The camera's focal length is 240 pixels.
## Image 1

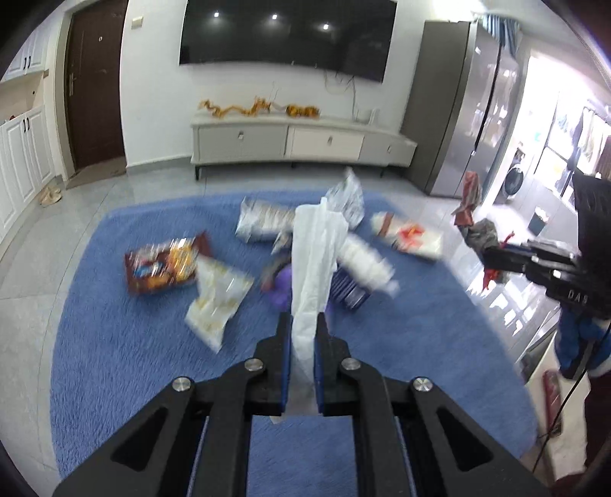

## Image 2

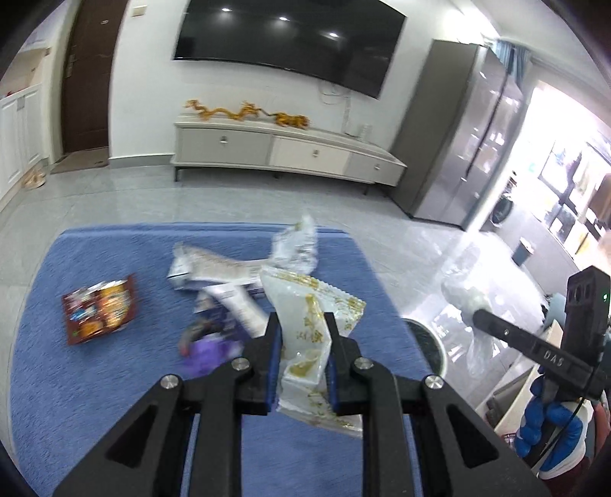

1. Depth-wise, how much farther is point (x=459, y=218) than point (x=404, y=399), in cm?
~201.3 cm.
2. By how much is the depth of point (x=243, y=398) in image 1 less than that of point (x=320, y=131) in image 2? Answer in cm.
155.3 cm.
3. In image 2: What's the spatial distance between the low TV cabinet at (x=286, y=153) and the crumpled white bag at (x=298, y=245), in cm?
~130.5 cm.
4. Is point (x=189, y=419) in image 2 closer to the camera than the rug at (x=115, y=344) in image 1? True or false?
True.
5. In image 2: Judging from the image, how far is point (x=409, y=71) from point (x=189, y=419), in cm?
~237.2 cm.
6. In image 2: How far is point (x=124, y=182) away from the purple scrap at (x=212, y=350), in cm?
~160.4 cm.
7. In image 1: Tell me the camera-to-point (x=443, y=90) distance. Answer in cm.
~128.8 cm.
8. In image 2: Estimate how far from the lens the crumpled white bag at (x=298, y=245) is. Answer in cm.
~37.1 cm.
